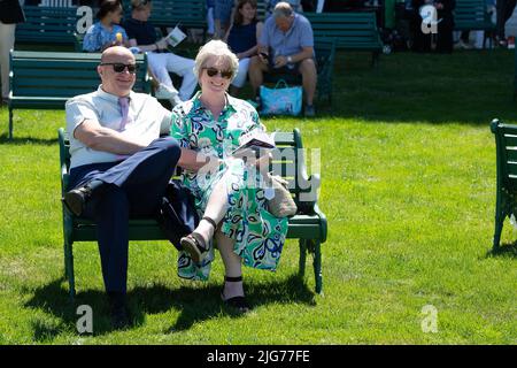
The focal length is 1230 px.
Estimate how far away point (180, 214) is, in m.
6.969
